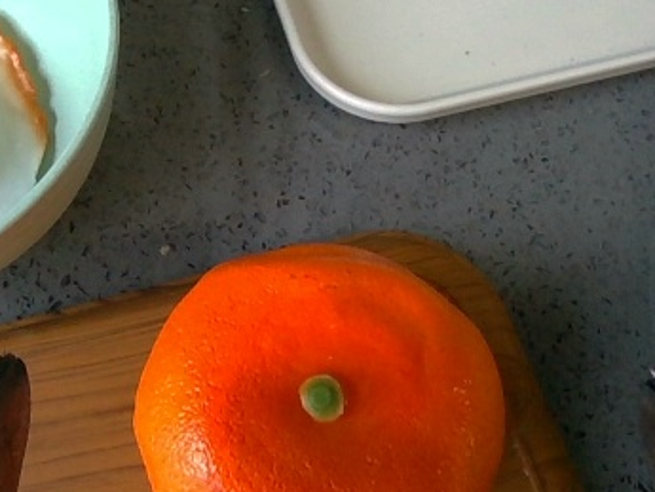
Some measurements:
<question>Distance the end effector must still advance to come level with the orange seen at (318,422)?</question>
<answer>0.7 inches.</answer>
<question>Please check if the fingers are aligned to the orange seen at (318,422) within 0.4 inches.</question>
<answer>No.</answer>
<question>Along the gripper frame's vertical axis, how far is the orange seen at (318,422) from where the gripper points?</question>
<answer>1.0 inches down.</answer>
